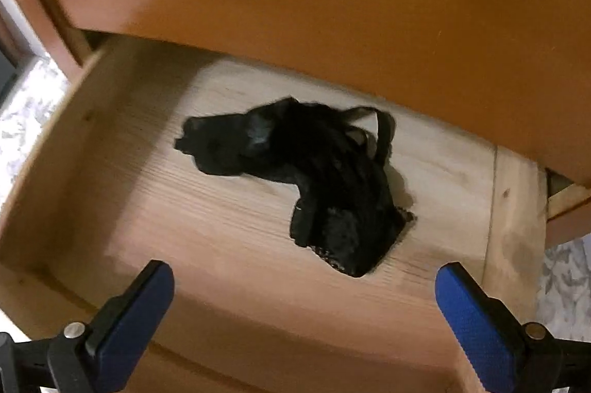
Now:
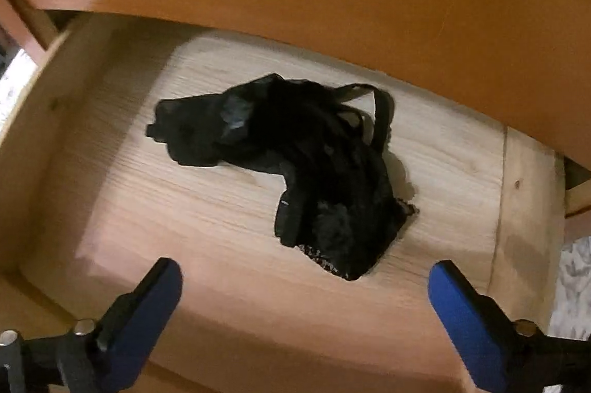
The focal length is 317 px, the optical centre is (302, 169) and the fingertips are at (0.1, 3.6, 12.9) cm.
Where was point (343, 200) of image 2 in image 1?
[349, 207]
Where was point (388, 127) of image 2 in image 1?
[389, 144]
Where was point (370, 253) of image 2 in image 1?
[373, 254]
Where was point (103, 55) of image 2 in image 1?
[131, 74]
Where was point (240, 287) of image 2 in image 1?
[257, 283]
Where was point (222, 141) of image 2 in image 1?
[246, 154]
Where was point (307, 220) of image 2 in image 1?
[318, 224]
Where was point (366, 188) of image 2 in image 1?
[370, 197]
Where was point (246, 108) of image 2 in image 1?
[267, 126]
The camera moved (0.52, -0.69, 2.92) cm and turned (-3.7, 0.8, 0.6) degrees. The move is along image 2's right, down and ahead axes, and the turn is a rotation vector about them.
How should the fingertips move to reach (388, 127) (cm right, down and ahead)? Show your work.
In image 1: (389, 144)
Lens distortion: small
With the camera's turn undone = (389, 144) rotated by (3.7, -0.8, -0.6) degrees = (384, 123)
Parallax in x = 384 - 388 = -4 px, too small to triangulate
Depth: about 22.6 cm
Right of the camera: about 6.3 cm
Down from the camera: about -3.1 cm
Offset = (right, down, depth) - fingertips = (6.3, -3.1, 22.6) - (0.1, 3.6, 12.9) = (6.2, -6.7, 9.7) cm
Between the fingers? no
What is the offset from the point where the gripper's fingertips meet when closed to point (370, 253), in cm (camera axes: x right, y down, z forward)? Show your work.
In image 1: (373, 254)
Lens distortion: small
With the camera's turn undone = (373, 254) rotated by (3.7, -0.8, -0.6) degrees = (368, 231)
Parallax in y = 231 - 253 = -22 px
Pixels from centre = 231 - 169 = 62 px
Depth = (focal length * move down - pixels from centre * move ahead) / parallax = (317 * (-0.69) - 62 * 2.92) / (-22) = (-218.73 - 181.04) / (-22) = -399.77 / (-22) = 18.2 cm
Right of the camera: about 4.1 cm
Down from the camera: about 5.0 cm
Offset = (right, down, depth) - fingertips = (4.1, 5.0, 18.2) - (0.1, 3.6, 12.9) = (4.0, 1.4, 5.3) cm
Between the fingers? no
